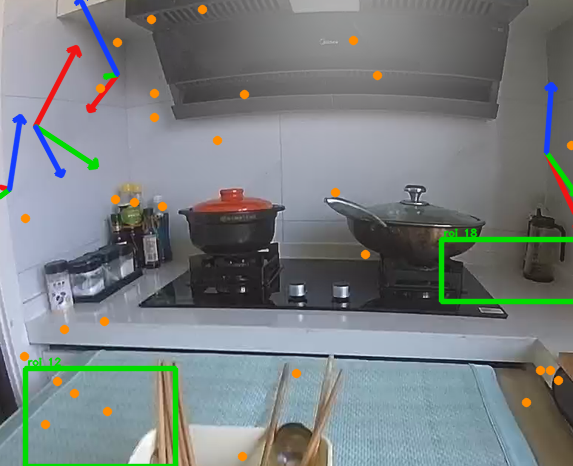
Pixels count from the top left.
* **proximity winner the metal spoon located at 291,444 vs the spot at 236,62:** metal spoon located at 291,444
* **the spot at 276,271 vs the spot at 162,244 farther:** spot at 162,244
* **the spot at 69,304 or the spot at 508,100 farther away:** spot at 508,100
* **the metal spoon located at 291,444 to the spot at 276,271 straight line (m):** 0.801
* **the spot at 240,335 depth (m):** 0.793
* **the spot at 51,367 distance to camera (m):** 0.895
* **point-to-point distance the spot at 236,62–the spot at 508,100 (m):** 0.758
